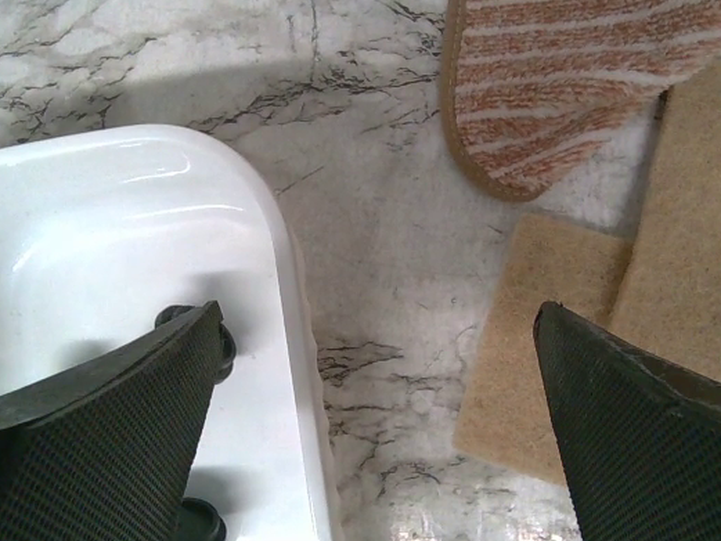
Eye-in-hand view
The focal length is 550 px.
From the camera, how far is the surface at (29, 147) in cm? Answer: ~18.4 cm
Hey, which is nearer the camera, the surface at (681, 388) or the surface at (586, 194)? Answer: the surface at (681, 388)
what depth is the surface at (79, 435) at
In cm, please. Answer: ~8.3 cm
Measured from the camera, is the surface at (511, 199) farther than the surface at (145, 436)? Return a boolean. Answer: true
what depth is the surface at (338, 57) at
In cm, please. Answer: ~23.7 cm
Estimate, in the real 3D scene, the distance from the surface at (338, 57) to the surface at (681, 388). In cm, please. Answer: ~19.8 cm
